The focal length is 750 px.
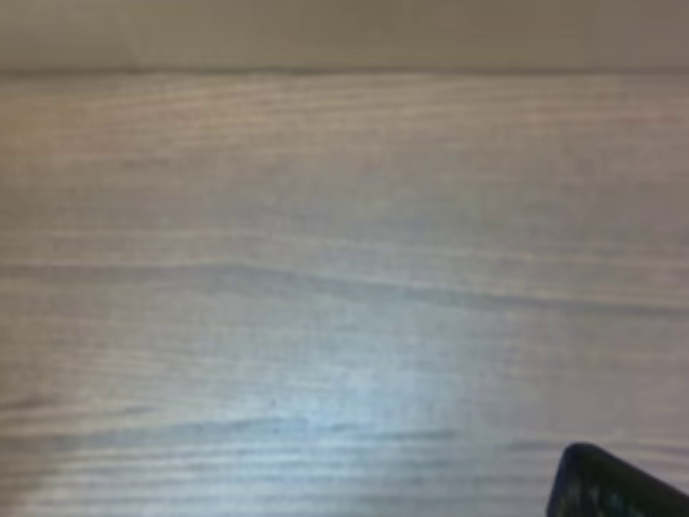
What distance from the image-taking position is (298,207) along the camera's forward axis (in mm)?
537

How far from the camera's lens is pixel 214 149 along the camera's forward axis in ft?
1.80

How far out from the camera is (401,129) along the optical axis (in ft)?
1.83

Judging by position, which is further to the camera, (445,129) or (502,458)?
(445,129)

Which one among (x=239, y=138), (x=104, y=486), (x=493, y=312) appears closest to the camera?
(x=104, y=486)

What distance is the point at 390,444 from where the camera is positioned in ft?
1.60

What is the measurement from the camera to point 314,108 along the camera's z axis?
0.56 metres

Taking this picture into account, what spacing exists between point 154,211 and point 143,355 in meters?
0.11

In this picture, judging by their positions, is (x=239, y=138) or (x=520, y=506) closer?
(x=520, y=506)

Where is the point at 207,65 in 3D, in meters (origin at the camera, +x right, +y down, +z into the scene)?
(-0.107, -0.151, 0.564)

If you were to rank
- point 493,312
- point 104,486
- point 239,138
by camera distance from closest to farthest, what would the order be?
1. point 104,486
2. point 493,312
3. point 239,138

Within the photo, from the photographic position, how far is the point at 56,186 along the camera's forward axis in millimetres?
537

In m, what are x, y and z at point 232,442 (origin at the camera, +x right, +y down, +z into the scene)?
(-0.074, 0.119, 0.485)

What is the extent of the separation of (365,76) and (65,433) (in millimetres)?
338

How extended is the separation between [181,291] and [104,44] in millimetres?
200

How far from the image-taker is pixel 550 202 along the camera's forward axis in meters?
0.54

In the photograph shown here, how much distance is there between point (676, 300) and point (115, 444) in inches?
14.66

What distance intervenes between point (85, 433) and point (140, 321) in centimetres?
8.4

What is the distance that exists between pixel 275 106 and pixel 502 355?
0.779ft

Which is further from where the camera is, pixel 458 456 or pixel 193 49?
pixel 193 49

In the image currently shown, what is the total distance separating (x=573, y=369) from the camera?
508mm

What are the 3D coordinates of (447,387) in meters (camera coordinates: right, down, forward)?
(0.062, 0.081, 0.501)

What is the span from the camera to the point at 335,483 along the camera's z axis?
0.48m
